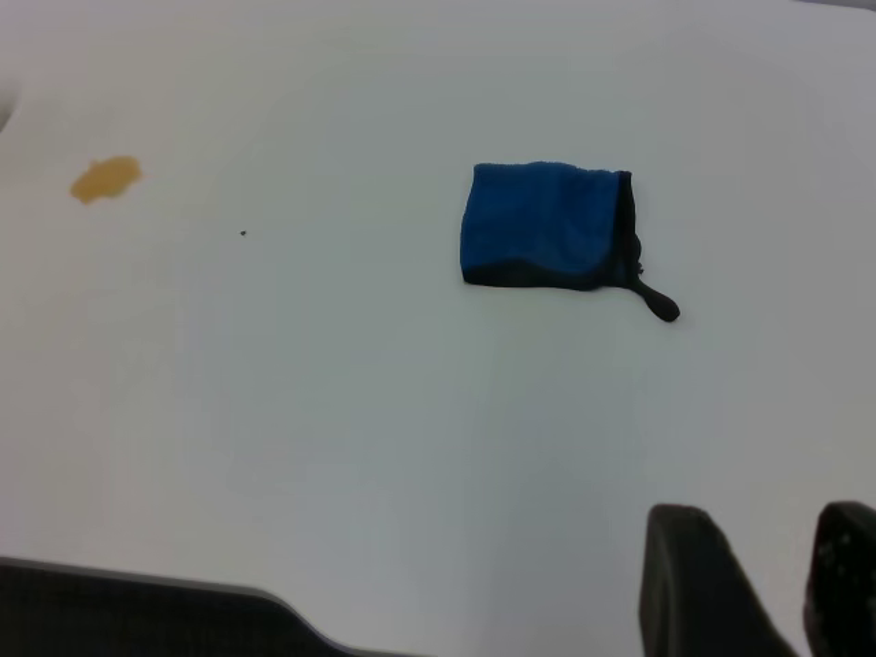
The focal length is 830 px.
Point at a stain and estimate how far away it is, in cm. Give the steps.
Location: (111, 177)
Edges: (72, 186), (139, 170)
Span in the image = √((139 − 72)² + (186 − 170)²) = 69 px
Actual span ≈ 4.9 cm
Distance = focal length × actual span ÷ span in the image = 830 × 4.9 ÷ 69 = 58.9 cm
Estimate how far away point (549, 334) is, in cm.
55.6
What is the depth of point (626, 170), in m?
0.637
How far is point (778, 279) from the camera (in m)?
0.586
